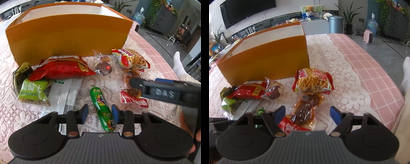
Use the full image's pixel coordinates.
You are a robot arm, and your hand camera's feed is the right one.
**Could you figure out which of the pink checked cloth at <372, 70> and the spot at pixel <376, 85> is farther away?**
the pink checked cloth at <372, 70>

**Quick one: the spot at pixel <255, 16> or the spot at pixel <327, 102>, which is farther out from the camera?**
the spot at pixel <255, 16>

**Ranking the spot at pixel <249, 41> and the spot at pixel <340, 94> by distance from the camera, which comes out farther?**
the spot at pixel <249, 41>

**In this picture, how far from the camera is the spot at pixel <240, 98>?**
roughly 205 mm

**How far is the spot at pixel <259, 12> from me, looking through this camera?**
roughly 1227 mm

**Estimate the true distance between the pink checked cloth at <372, 70> and the spot at pixel <340, 94>.**
roughly 161 mm

